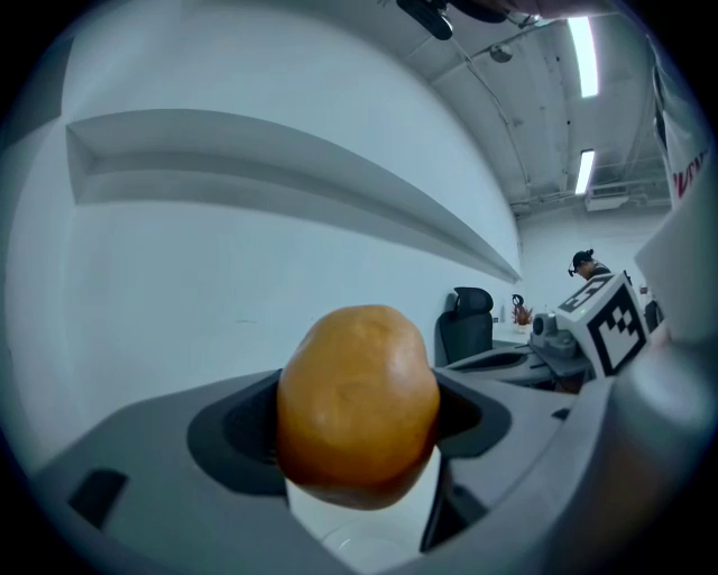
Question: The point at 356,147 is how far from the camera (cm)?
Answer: 37.7

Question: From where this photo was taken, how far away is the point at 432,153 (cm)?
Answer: 62.3

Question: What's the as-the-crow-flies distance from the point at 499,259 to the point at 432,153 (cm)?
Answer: 146.3

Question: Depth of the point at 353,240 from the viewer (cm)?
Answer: 55.4

